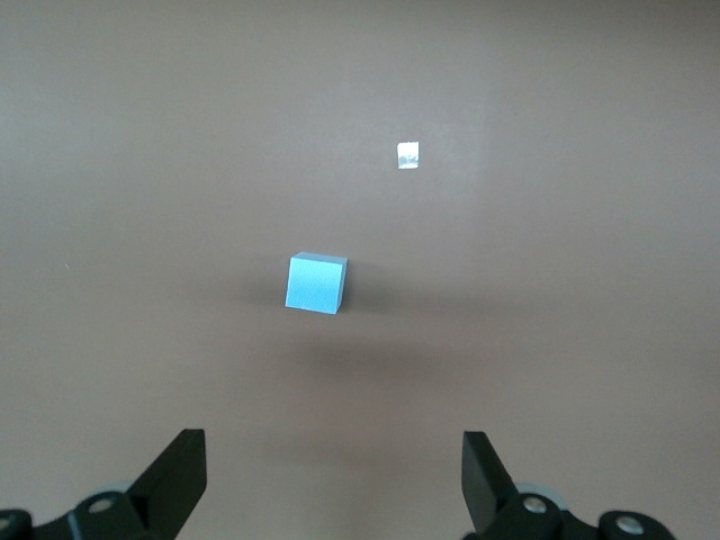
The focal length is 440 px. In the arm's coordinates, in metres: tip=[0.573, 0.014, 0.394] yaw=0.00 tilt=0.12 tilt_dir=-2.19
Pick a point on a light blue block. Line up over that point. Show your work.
Light blue block: at (316, 281)
Where the gripper would land: (377, 265)
Gap right in the image ≈ -0.067 m
Gap up in the image ≈ -0.009 m
Image right, in the arm's axes = (cos(yaw), sin(yaw)) = (cos(0.00), sin(0.00)) = (1.000, 0.000)
Image up, in the arm's axes = (-sin(yaw), cos(yaw)) = (0.000, 1.000)
Move = gap right · image right + gap up · image up = -0.067 · (1.000, 0.000) + (-0.009) · (0.000, 1.000) = (-0.067, -0.009) m
Goal = tip + move = (0.573, 0.014) + (-0.067, -0.009) = (0.506, 0.005) m
Distance to move = √((-0.067)² + (-0.009)²) = 0.068 m
Lined up already (within 0.02 m)? 0.068 ≥ 0.02, so no
